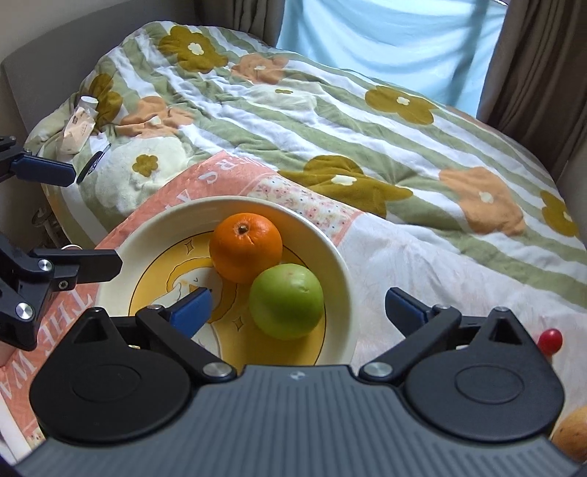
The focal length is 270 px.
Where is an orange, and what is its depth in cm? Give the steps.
Position in the image: (245, 242)
Endpoints: (214, 267), (274, 225)
Size in the image = √((274 - 214)² + (267 - 225)²) = 73 px
Actual size ≈ 5.7 cm
Depth = focal length · actual size / size in the image = 270 · 5.7 / 73 = 21.1 cm
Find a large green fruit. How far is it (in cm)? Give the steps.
Position in the image: (286, 297)
Endpoints: (248, 301), (323, 301)
Size in the image = 323 - 248 = 75 px
Actual size ≈ 5.0 cm
Depth = focal length · actual size / size in the image = 270 · 5.0 / 75 = 18.0 cm
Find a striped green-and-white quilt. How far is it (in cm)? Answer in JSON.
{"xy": [180, 93], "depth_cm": 81.2}
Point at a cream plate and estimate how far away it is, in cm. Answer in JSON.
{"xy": [166, 255], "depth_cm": 22.6}
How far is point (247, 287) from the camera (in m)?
0.216
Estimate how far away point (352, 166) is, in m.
0.644
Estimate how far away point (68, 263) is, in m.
0.089
